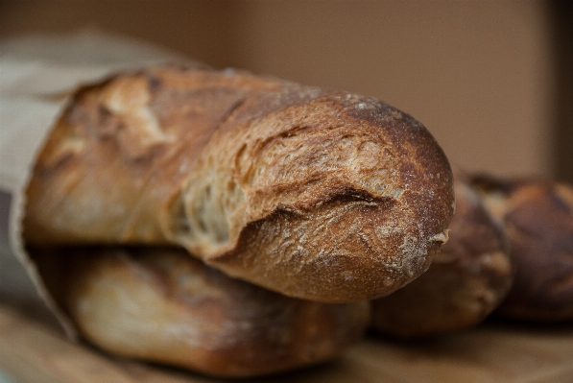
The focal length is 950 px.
At what distance from the camera does the crusty baguette near <246, 179> appear? (in mm)
Answer:
Approximately 321 millimeters
Determine whether pixel <298, 182> is positioned at a distance of less than 400 millimeters from the camera. Reply YES or NO.
Answer:
YES
what's the real distance pixel <333, 123> to the crusty baguette near <246, 179>
(in mm)
Answer:
Approximately 37 millimeters
What's the distance from my viewpoint to pixel <224, 300>? (in mm)
Answer:
Approximately 369 millimeters
Please report the distance between the lens and pixel <333, 123>. (in mm)
Answer:
Approximately 305 millimeters
